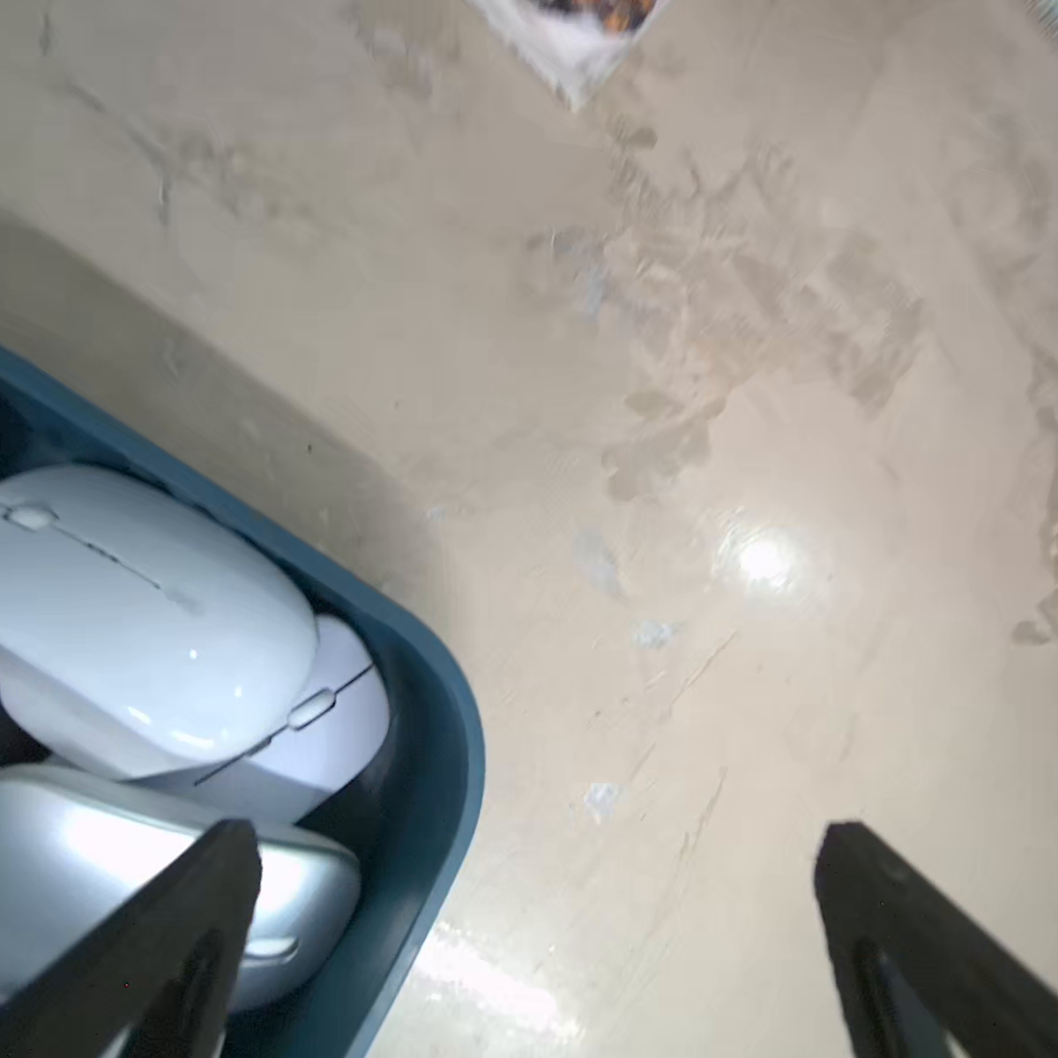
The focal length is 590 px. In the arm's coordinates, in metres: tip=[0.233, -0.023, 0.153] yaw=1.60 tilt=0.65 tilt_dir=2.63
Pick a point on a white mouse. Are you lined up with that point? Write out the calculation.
White mouse: pixel (141, 626)
Spot straight below the gripper: (442, 722)
Error right in the picture ~ -0.076 m
Error up in the picture ~ 0.028 m
Picture right, in the arm's axes = (cos(yaw), sin(yaw)) = (cos(1.60), sin(1.60)) = (-0.029, 1.000)
Picture up, in the arm's axes = (-sin(yaw), cos(yaw)) = (-1.000, -0.029)
Move = error right * picture right + error up * picture up = -0.076 * (-0.029, 1.000) + 0.028 * (-1.000, -0.029) = (-0.026, -0.077) m
Goal = tip + move = (0.233, -0.023) + (-0.026, -0.077) = (0.207, -0.100) m
Distance to move = sqrt((-0.026)**2 + (-0.077)**2) = 0.081 m
Lined up (within 0.02 m)? 0.081 >= 0.02, so no
